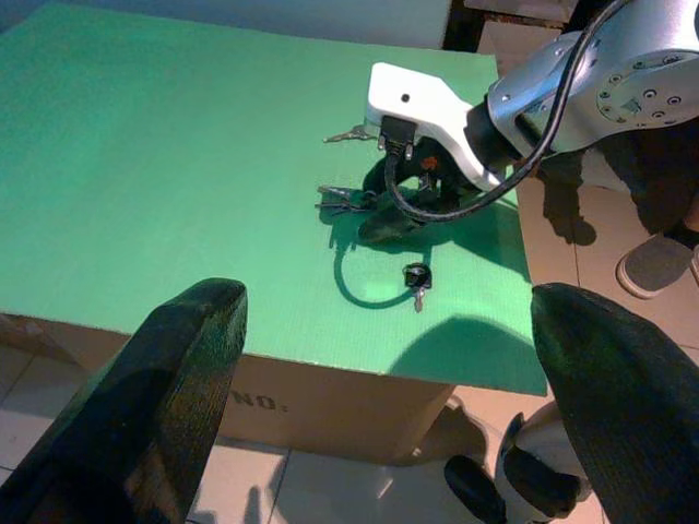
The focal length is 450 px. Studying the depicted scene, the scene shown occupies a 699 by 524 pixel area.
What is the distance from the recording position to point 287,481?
73.5cm

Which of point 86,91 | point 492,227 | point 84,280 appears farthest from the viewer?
point 86,91

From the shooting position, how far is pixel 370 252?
361 millimetres

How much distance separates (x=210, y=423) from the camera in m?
0.080

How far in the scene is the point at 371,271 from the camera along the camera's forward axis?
349mm

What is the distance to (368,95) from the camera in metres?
0.267

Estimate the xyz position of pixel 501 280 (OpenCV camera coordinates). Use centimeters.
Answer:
(11.9, 0.9, 35.7)

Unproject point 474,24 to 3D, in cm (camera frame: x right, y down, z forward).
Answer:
(25.8, -53.5, 94.5)

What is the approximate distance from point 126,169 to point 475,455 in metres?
0.717

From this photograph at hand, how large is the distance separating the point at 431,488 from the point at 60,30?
857mm

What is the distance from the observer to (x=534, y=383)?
0.307m

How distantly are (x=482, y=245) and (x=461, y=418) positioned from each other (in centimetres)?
54.4

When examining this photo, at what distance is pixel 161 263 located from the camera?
33.1cm

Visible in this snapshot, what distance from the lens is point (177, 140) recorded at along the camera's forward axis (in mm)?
420

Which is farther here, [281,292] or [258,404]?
[258,404]

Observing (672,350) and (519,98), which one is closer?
(672,350)

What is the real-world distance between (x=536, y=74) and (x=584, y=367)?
22.7 centimetres

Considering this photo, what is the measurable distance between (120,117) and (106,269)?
19.5cm

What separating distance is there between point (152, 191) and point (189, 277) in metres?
0.103

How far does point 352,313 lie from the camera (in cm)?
32.4

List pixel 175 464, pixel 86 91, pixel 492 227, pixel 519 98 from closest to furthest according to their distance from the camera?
1. pixel 175 464
2. pixel 519 98
3. pixel 492 227
4. pixel 86 91

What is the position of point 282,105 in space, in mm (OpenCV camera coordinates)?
(-79, -177, 471)
